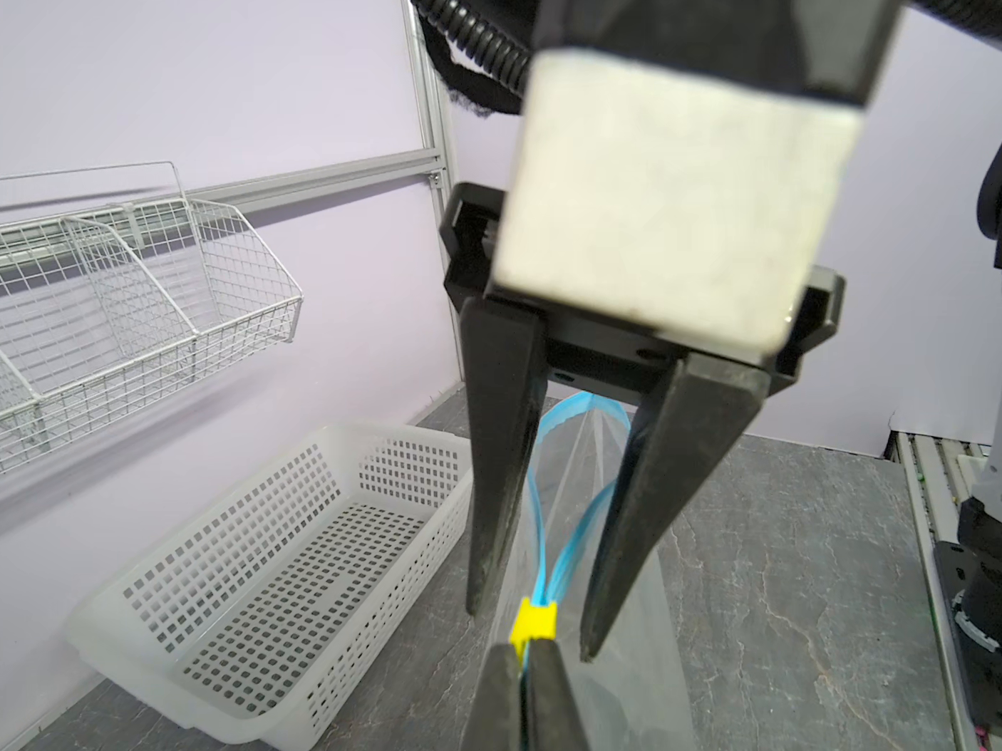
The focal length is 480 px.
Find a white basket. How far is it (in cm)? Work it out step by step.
Position in the image: (241, 628)
Opposite edges: (167, 716), (370, 426)
Apparent size = sqrt((370 - 167)^2 + (716 - 426)^2) = 354 px
Physical size: about 36.1 cm
Depth = focal length * physical size / apparent size = 480 * 36.1 / 354 = 48.9 cm
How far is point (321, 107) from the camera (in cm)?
63.8
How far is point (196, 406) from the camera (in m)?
0.56
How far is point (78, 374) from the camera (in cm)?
45.3
